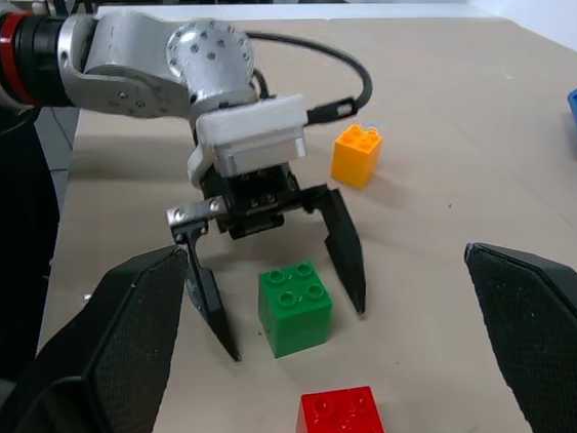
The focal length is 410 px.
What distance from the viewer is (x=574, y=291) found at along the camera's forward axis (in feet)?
0.228

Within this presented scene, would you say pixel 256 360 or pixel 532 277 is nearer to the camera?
pixel 532 277

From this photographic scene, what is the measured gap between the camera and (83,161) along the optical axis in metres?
0.340

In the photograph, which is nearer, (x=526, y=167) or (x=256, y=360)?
(x=256, y=360)

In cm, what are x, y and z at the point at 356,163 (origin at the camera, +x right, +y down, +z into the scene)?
(5.4, -4.2, 32.2)

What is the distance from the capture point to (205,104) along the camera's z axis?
9.18 inches

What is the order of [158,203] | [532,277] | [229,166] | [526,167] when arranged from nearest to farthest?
[532,277], [229,166], [158,203], [526,167]

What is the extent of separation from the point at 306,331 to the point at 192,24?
0.639 feet

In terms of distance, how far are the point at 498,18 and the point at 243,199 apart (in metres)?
0.838

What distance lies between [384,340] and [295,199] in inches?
3.70

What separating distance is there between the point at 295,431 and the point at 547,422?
13.8cm

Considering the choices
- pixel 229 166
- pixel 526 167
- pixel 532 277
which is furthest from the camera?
pixel 526 167

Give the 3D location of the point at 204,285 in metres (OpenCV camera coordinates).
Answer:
(-0.045, 0.037, 0.221)

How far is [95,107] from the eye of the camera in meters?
0.259

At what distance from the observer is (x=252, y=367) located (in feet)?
0.686

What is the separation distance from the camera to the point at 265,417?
191 millimetres

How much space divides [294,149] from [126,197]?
0.174 meters

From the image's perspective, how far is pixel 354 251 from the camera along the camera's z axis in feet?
0.801

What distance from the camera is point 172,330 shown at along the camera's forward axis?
89mm

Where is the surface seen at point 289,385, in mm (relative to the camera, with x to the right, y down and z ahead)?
(1, 84, 203)

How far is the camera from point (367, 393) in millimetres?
170

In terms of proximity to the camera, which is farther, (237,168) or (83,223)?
(83,223)

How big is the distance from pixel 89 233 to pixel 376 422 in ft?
0.716
